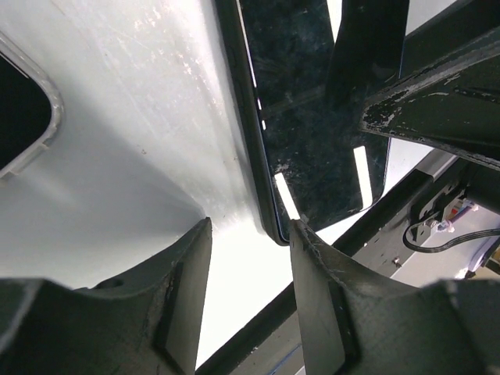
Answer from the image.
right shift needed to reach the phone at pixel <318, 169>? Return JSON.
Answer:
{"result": true}
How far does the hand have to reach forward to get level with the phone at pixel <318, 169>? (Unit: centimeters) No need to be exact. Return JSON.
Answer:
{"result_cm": 3}
